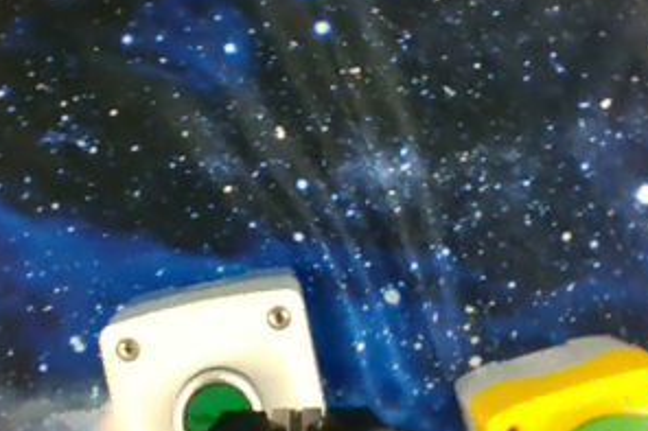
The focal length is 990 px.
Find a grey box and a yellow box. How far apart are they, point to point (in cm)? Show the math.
Grey box: pixel (204, 355), depth ≈ 34.1 cm
Yellow box: pixel (574, 390), depth ≈ 33.4 cm
Gap in the image plane ≈ 12.6 cm
Depth gap = 34.1 - 33.4 = 0.7 cm
Distance = √(gap in the image plane² + depth gap²) = √(12.6² + 0.7²) = 12.6 cm
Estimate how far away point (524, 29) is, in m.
0.40
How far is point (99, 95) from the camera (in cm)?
40.2
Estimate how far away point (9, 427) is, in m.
0.41
